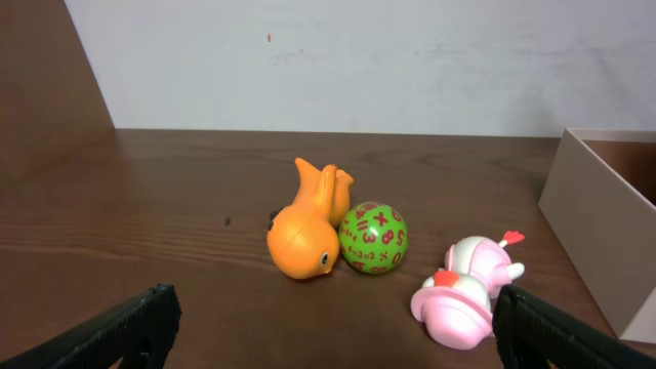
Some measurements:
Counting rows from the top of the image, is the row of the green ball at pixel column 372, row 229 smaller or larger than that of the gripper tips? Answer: Smaller
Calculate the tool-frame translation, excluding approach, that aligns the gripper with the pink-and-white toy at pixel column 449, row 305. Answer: Right: 8.8 cm, down: 11.5 cm
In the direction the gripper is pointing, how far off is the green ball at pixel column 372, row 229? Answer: 17.8 cm
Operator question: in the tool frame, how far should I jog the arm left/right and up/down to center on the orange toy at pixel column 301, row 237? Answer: Left: 2.5 cm, down: 9.9 cm
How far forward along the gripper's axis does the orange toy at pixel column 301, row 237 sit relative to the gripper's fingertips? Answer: 17.3 cm
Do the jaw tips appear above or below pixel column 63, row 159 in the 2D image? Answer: Below
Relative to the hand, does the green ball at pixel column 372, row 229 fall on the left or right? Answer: Right
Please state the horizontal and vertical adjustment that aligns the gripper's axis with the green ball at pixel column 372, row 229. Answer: Right: 3.7 cm, down: 9.3 cm
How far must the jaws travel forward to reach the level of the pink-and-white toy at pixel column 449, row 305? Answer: 11.0 cm
